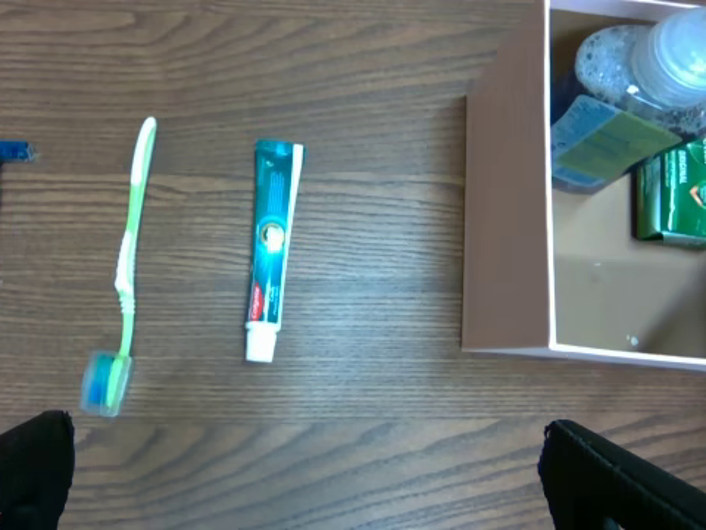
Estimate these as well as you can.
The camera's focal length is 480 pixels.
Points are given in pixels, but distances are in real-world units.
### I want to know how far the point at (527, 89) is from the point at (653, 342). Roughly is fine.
20cm.

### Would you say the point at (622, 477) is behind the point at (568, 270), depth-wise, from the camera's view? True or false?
False.

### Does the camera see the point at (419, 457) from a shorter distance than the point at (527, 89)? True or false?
False.

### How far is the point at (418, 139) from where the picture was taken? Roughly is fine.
34cm.

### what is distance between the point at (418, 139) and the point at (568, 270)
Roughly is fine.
14cm.

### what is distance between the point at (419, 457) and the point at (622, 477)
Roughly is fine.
24cm.

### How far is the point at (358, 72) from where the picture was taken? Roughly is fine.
34cm.

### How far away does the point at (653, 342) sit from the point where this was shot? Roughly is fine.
34cm.

